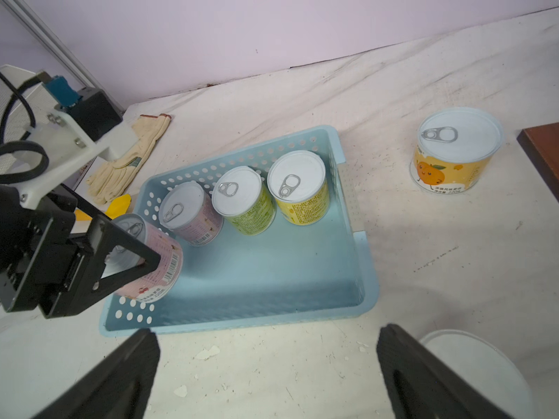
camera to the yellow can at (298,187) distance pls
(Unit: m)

0.293

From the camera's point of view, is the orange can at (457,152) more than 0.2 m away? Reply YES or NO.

YES.

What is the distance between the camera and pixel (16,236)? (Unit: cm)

14.5

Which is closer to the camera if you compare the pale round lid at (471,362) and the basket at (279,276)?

pale round lid

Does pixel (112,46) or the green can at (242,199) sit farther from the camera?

pixel (112,46)

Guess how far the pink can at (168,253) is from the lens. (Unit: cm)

25.1

